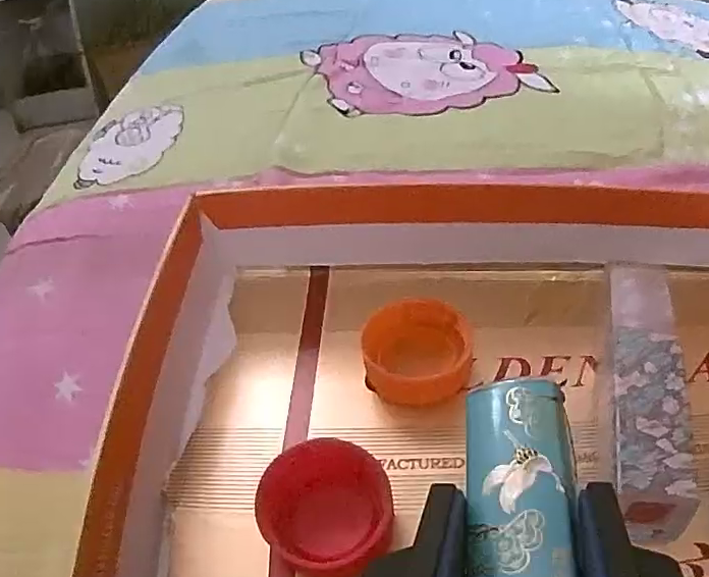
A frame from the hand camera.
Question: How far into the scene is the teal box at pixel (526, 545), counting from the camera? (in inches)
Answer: 4.0 inches

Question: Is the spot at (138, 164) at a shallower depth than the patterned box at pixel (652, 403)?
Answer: no

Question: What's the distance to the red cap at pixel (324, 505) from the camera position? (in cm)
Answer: 13.6 centimeters

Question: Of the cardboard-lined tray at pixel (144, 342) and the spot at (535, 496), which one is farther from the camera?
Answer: the cardboard-lined tray at pixel (144, 342)

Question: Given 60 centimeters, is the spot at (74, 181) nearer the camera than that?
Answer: yes

